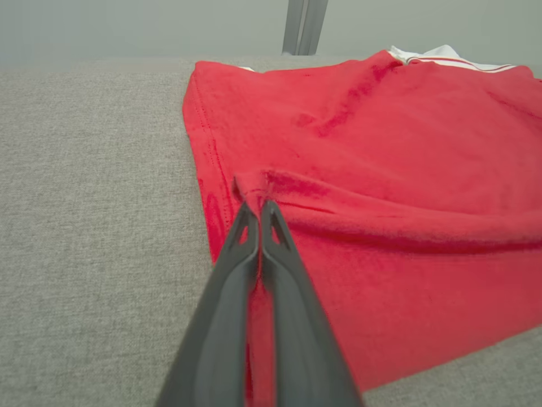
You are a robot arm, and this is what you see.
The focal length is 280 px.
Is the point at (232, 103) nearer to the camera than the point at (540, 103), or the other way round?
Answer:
The point at (232, 103).
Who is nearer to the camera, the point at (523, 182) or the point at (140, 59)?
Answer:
The point at (523, 182).
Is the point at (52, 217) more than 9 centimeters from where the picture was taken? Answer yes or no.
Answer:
Yes.
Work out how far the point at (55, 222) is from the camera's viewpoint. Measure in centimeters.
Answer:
14.2 centimeters.
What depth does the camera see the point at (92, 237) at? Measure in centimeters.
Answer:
14.0 centimeters.
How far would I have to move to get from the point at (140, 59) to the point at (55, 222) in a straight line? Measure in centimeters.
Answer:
20.8 centimeters.
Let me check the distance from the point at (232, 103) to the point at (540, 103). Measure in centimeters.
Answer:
28.9 centimeters.
